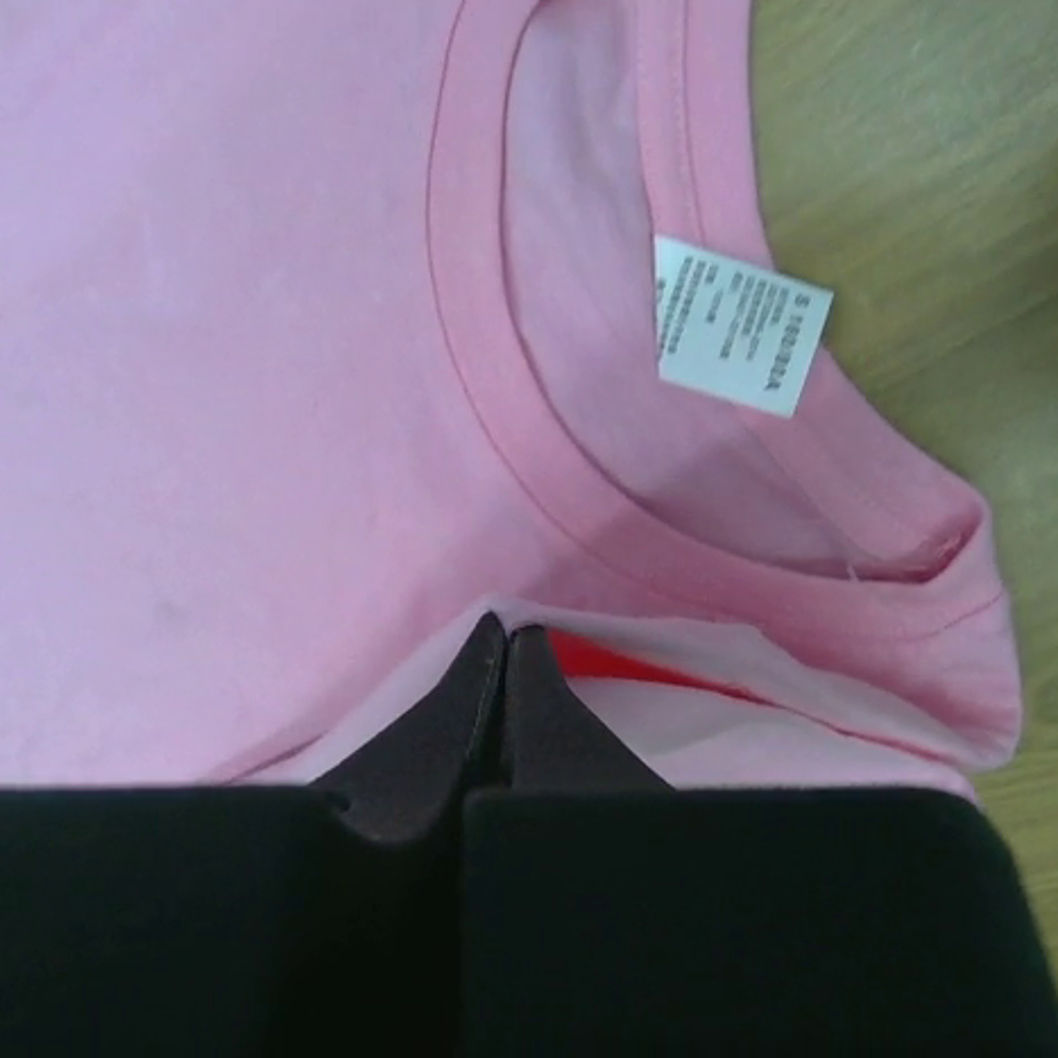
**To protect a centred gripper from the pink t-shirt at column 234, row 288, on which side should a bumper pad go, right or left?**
Left.

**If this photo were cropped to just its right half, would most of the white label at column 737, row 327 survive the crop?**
Yes.

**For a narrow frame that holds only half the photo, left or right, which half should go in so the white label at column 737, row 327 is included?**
Right.

